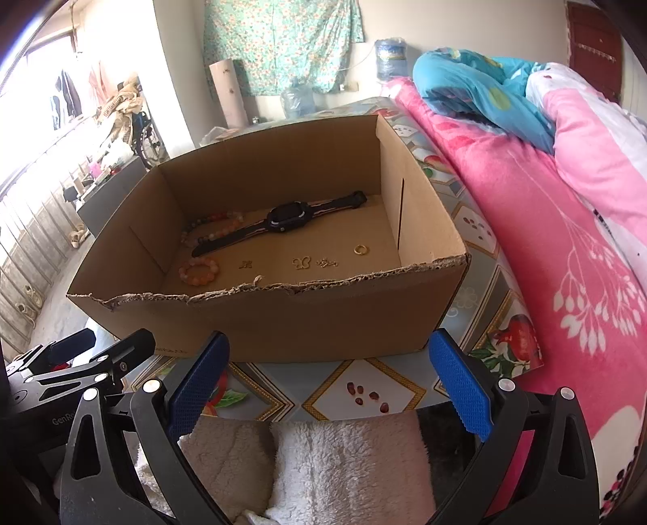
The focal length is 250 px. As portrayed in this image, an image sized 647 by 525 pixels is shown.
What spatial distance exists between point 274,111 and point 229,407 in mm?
2166

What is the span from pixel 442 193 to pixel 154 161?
247.3 centimetres

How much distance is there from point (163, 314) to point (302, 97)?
204.8cm

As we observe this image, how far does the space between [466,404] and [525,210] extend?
24.7 cm

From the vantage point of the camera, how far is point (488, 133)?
1.128 feet

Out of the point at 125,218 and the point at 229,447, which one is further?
the point at 125,218

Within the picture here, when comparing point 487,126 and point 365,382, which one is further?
point 487,126

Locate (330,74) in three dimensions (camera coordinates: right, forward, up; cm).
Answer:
(-0.7, 155.4, 153.1)

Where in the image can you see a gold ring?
[361,249]

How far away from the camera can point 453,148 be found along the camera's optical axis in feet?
1.086

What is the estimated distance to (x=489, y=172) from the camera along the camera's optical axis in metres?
0.261

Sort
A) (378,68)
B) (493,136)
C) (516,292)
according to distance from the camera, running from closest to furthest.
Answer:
(516,292) → (493,136) → (378,68)

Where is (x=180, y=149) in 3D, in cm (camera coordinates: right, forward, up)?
(-116.9, 152.0, 90.3)

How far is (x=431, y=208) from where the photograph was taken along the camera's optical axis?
0.409 feet

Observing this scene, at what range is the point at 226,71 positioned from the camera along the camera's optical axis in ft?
4.637

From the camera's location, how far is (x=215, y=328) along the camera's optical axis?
0.123 meters

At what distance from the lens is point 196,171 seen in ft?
0.812

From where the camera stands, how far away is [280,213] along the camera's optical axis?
0.867ft
